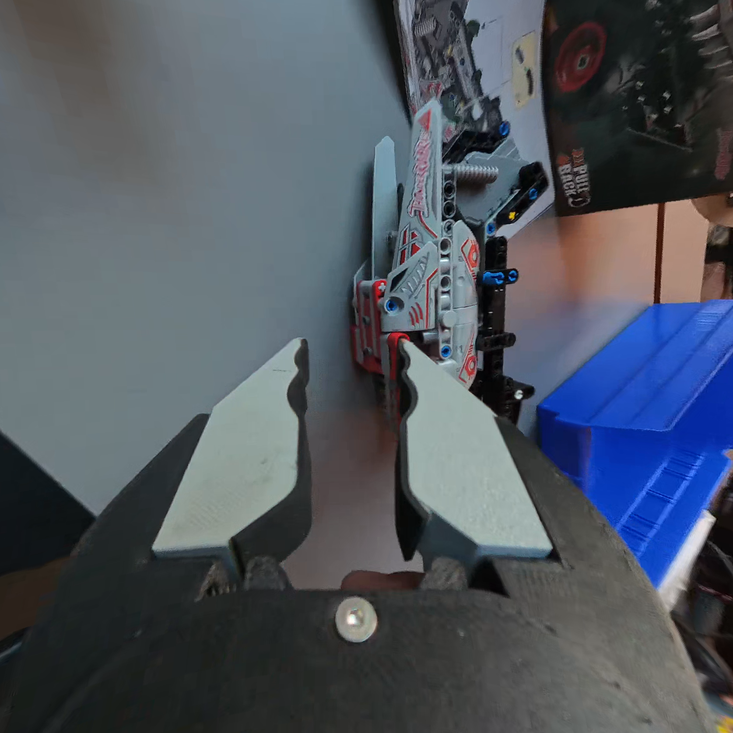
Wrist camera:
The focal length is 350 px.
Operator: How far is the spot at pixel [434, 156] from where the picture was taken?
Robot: The camera sees the spot at pixel [434, 156] at a depth of 156 millimeters.
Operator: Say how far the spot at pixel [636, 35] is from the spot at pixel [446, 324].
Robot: The distance separating the spot at pixel [636, 35] and the spot at pixel [446, 324] is roughly 216 millimeters.
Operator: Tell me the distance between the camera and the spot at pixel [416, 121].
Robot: Along the camera's viewing axis, the spot at pixel [416, 121] is 159 millimeters out.
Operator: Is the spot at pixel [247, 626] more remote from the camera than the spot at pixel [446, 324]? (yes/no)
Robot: no
